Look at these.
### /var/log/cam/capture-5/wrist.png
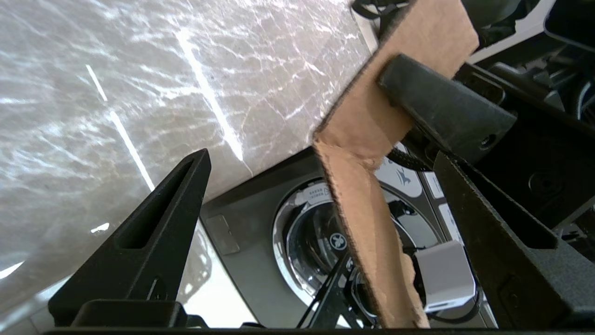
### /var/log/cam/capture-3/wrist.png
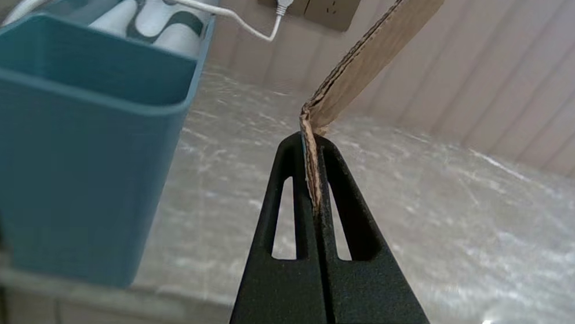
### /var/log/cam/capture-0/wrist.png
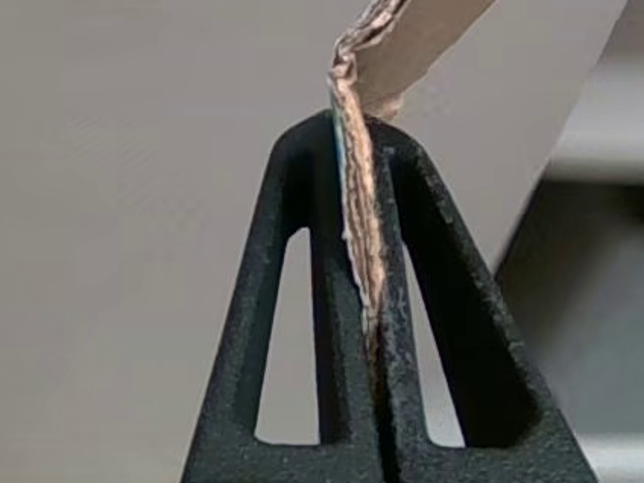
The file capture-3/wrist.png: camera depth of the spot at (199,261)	35.3 cm
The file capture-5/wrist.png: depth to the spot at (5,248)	14.3 cm
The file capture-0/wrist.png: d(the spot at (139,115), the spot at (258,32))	7.4 cm
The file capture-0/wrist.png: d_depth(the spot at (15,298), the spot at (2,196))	7.3 cm
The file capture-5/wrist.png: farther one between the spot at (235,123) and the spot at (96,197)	the spot at (235,123)
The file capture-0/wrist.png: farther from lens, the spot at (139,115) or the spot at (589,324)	the spot at (589,324)
